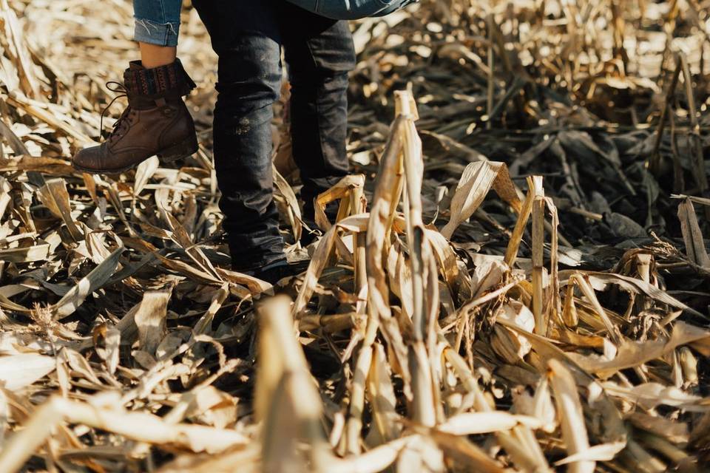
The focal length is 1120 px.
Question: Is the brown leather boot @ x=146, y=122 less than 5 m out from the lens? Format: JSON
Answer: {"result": true}

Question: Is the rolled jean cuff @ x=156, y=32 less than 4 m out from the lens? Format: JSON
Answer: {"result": true}

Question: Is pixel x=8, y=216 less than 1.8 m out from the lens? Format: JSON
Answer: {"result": false}

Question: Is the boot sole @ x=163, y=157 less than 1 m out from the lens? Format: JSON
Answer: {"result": false}

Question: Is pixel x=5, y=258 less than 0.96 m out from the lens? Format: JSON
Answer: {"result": false}

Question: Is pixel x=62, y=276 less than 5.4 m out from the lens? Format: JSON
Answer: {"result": true}

